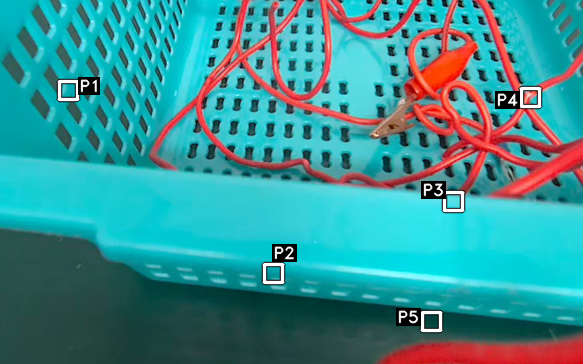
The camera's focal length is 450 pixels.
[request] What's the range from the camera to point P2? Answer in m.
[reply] Around 0.073 meters.
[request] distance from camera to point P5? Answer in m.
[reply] That's 0.179 meters.
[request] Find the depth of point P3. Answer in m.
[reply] It's roughly 0.078 meters from the lens.
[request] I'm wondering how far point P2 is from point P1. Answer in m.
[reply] My estimate is 0.108 meters.
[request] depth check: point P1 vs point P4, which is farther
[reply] It would be point P4.
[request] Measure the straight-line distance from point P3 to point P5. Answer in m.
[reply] ~0.113 meters
